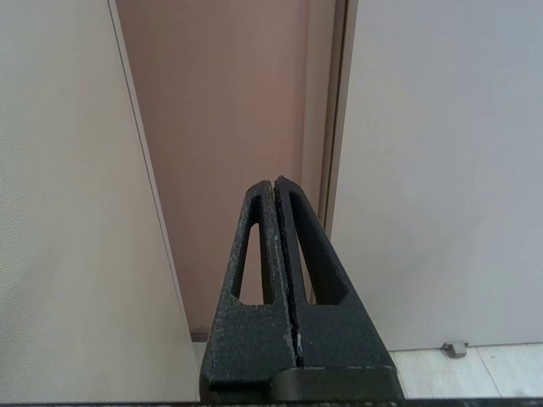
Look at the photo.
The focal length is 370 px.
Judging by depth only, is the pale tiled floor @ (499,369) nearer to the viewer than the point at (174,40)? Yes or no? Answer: no
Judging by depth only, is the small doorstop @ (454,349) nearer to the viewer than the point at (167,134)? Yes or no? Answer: no
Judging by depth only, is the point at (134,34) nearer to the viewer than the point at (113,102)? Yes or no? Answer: no
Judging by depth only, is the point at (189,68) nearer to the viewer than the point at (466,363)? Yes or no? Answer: yes
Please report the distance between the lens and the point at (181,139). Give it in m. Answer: 0.621 m
